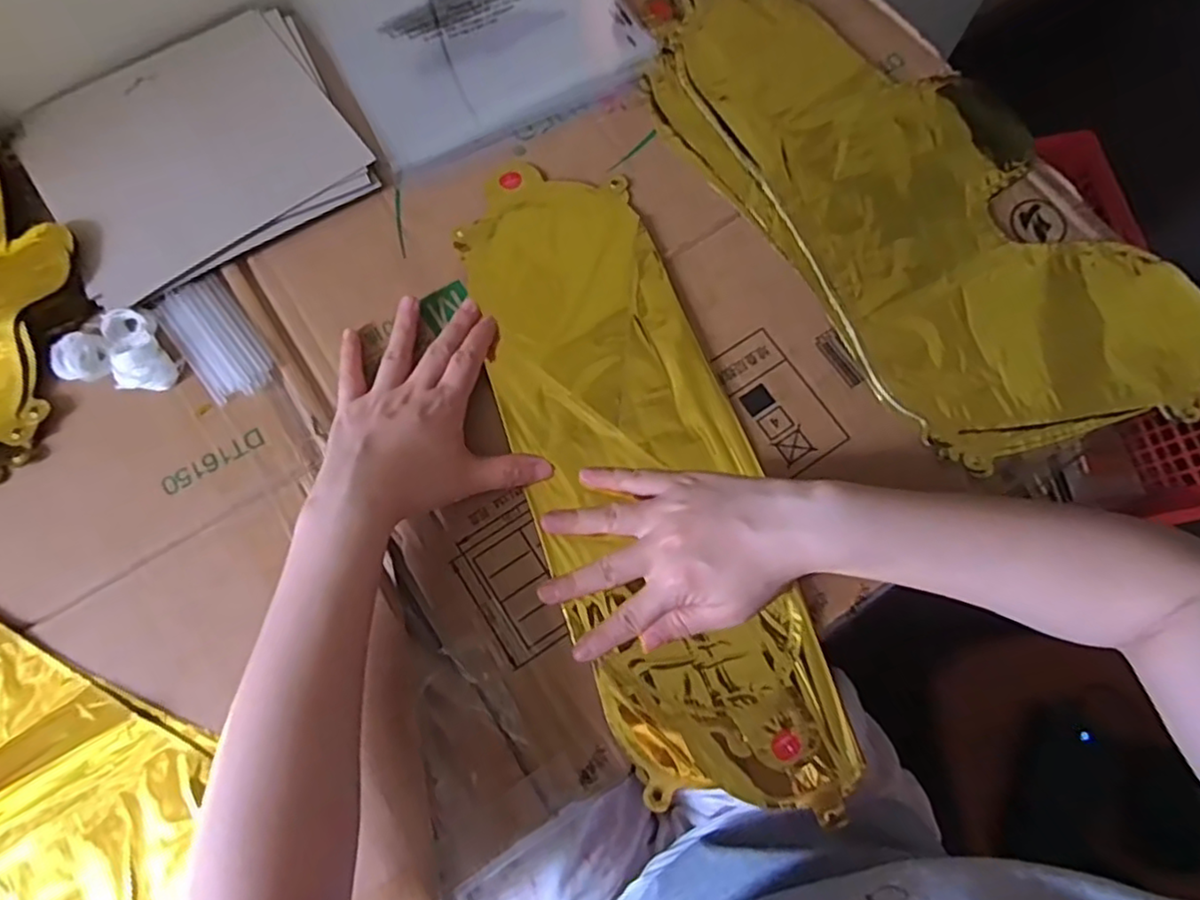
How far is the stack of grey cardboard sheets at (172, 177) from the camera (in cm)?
46.1
